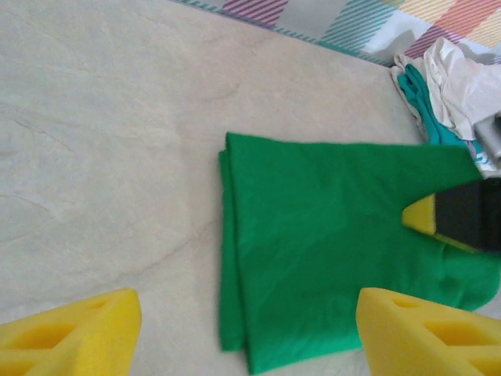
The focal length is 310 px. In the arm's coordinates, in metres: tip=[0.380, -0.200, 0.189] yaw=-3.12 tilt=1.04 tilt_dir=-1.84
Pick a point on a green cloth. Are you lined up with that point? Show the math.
Green cloth: at (314, 231)
Where the gripper would land if lowered vertically: (149, 339)
Gap right in the picture ~ 0.138 m
Gap up in the picture ~ 0.097 m
Picture right, in the arm's axes = (cos(yaw), sin(yaw)) = (cos(-3.12), sin(-3.12)) = (-1.000, -0.022)
Picture up, in the arm's axes = (-sin(yaw), cos(yaw)) = (0.022, -1.000)
Move = gap right * picture right + gap up * picture up = 0.138 * (-1.000, -0.022) + 0.097 * (0.022, -1.000) = (-0.136, -0.100) m
New position = tip + move = (0.380, -0.200) + (-0.136, -0.100) = (0.244, -0.300) m
Distance to move = sqrt((-0.136)**2 + (-0.100)**2) = 0.169 m
Lined up (within 0.02 m)? 0.169 >= 0.02, so no
